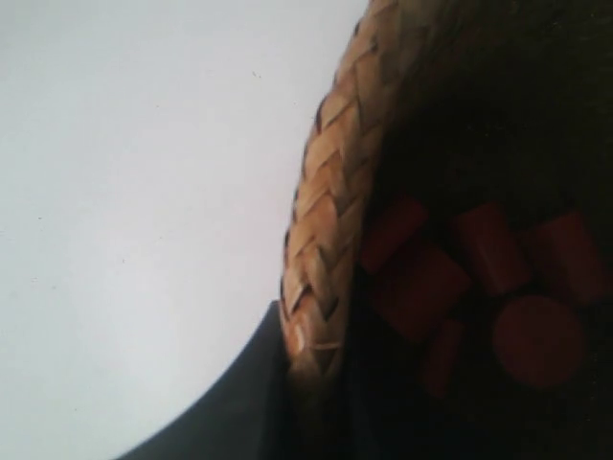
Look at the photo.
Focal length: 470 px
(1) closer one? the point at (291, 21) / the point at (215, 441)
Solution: The point at (215, 441).
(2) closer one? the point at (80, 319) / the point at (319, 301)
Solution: The point at (319, 301).
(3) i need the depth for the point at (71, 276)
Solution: 35.0 centimetres.
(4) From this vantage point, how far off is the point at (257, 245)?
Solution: 34.7 centimetres.
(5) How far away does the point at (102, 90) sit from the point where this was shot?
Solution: 36.3 centimetres.
